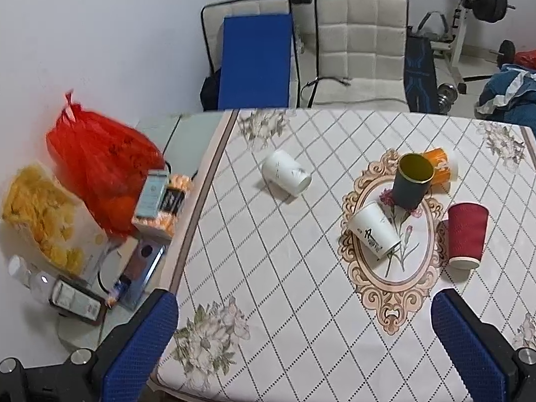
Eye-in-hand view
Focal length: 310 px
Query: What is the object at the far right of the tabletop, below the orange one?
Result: It is a red cup.
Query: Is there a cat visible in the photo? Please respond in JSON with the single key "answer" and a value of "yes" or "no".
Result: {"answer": "no"}
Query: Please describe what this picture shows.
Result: The picture shows a table with a patterned cloth and several items on it, with bags and small objects to its left, chairs behind it and parts of a gripper at the lower edges.
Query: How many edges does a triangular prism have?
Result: A triangular prism has nine edges.
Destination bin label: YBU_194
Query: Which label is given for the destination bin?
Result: The destination bin label is YBU_194.
Query: In three-dimensional space, how far apart are the white cup at 372,230 and the red bag at 97,156? Tell me briefly.
Result: Just about 57.2 cm.
Query: width of the white cup at 372,230? Tell me briefly.
Result: Just about 6.4 cm.
